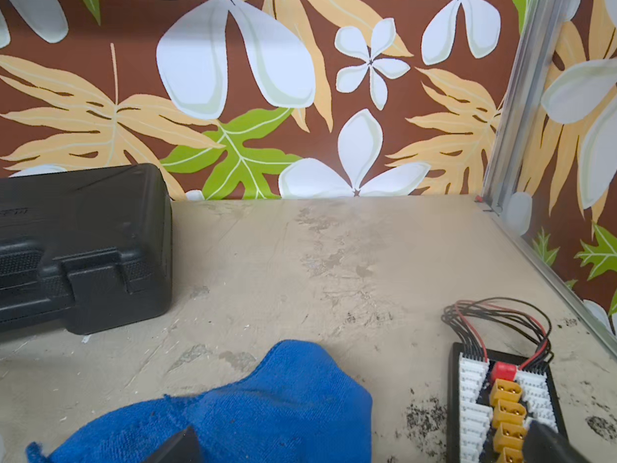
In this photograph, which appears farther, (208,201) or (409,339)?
(208,201)

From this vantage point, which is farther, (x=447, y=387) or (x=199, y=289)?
(x=199, y=289)

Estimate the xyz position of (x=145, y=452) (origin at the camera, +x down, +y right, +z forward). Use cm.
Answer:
(10.0, -7.7, 16.9)

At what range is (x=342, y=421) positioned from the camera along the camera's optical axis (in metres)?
0.174

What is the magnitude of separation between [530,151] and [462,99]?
12.3 cm

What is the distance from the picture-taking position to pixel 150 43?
1.444 feet

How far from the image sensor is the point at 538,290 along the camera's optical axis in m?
0.297

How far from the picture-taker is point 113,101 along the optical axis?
1.548 feet

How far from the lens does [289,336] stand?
273mm

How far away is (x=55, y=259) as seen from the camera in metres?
0.260

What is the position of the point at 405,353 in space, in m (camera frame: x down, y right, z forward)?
(0.090, 0.078, 0.250)

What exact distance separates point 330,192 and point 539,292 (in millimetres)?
320

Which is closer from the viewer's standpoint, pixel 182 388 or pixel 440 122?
pixel 182 388

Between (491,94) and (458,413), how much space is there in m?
0.430

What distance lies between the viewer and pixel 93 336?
0.940 ft

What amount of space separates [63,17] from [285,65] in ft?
0.788

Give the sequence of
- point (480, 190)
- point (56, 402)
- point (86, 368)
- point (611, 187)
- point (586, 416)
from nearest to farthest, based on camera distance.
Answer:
point (586, 416), point (56, 402), point (86, 368), point (611, 187), point (480, 190)

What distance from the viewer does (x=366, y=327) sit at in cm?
27.4

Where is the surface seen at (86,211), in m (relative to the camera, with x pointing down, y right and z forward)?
(-0.014, -0.184, 0.318)

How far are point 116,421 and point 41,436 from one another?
6.7cm

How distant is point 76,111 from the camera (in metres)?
0.478

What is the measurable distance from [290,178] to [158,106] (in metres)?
0.185

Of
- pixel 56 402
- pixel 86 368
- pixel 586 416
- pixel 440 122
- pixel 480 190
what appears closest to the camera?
pixel 586 416
